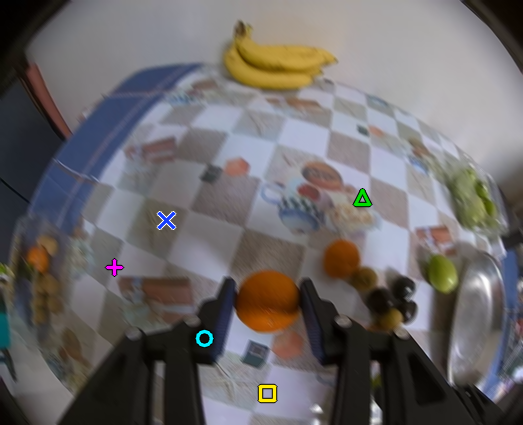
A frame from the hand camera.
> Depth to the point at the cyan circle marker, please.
0.068 m
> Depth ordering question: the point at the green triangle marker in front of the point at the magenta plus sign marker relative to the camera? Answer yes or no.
No
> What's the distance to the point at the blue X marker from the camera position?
0.209 m
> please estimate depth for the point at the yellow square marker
0.150 m
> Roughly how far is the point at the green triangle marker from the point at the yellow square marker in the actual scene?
0.246 m
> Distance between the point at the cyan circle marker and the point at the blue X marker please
0.175 m
